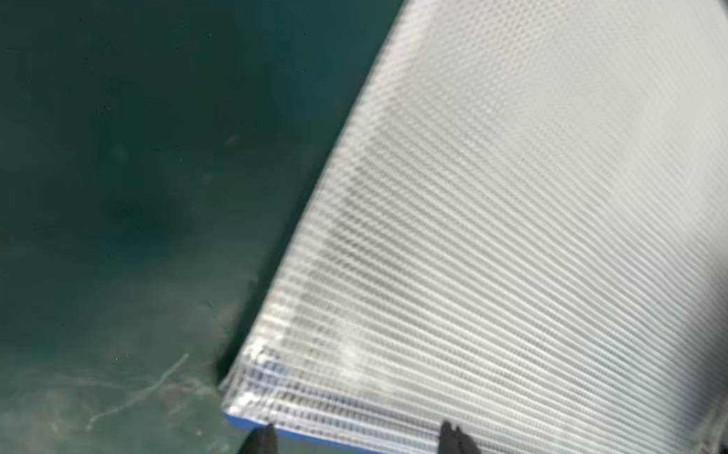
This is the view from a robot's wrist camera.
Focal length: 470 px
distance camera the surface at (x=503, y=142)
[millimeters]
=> 172mm
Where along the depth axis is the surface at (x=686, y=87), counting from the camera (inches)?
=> 8.6in
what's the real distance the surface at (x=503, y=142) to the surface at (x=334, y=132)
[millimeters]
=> 67mm
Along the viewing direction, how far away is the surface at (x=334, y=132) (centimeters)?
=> 14.2cm
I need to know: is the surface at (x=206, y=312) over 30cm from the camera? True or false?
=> false
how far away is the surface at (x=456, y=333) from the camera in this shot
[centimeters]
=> 18.1cm
